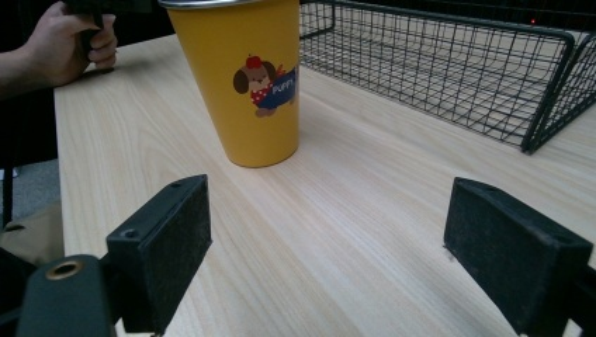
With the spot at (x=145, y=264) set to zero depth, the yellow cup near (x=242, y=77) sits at 11.7 cm.
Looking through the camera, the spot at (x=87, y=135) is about 29.0 cm away.
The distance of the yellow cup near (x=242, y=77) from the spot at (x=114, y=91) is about 27.8 cm.
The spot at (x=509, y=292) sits 7.3 cm from the camera.
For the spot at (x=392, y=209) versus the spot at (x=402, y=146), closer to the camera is the spot at (x=392, y=209).
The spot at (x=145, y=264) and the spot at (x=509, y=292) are 8.3 cm apart.
